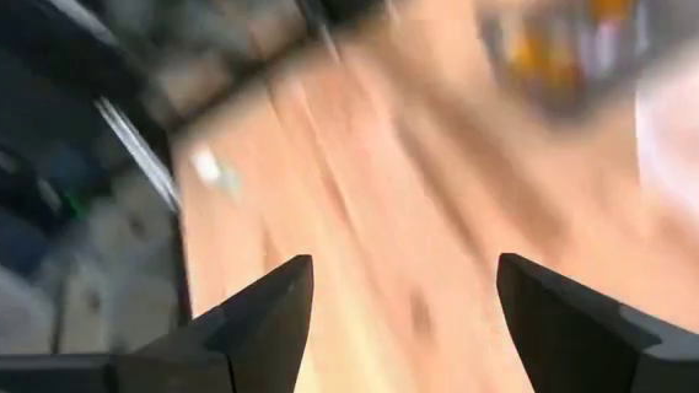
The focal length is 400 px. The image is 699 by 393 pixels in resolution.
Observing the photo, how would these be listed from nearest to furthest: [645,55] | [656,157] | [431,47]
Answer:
[656,157] < [645,55] < [431,47]

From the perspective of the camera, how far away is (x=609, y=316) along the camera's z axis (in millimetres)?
65

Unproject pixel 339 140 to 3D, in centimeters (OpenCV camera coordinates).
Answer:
(-1.2, -7.2, 51.4)

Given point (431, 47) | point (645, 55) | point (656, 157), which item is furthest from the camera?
point (431, 47)

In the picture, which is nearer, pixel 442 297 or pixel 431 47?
pixel 442 297

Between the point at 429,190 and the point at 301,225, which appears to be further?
the point at 301,225

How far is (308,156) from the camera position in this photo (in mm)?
526

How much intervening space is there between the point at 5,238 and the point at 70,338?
1.435 feet

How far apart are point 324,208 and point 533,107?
0.253 meters

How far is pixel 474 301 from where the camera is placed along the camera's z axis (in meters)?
0.342

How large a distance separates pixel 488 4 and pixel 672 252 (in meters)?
0.369

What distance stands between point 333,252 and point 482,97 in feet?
0.788

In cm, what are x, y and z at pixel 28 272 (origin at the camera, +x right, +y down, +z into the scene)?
(-104.4, 24.7, 134.7)

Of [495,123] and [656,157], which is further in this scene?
[495,123]

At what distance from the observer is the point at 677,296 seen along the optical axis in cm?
27.5

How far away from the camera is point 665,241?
29.5 cm

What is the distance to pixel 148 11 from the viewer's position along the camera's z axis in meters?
0.837

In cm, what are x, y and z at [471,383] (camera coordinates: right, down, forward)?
(9.9, 15.2, 31.3)

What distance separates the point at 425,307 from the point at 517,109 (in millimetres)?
228

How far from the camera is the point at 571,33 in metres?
0.409

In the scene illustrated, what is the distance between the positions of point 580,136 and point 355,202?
0.785ft

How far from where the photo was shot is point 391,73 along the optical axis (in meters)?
0.528

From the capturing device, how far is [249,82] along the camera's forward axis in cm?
65.8
